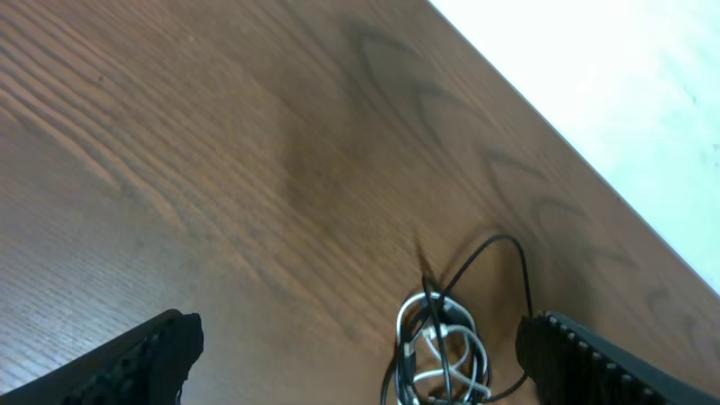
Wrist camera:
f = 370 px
* **farther object (the point at (407, 81) | the point at (188, 83)):** the point at (407, 81)
* **farther object (the point at (630, 181) | the point at (187, 29)):** the point at (630, 181)
* **farther object (the point at (644, 272) | the point at (97, 324)):** the point at (644, 272)
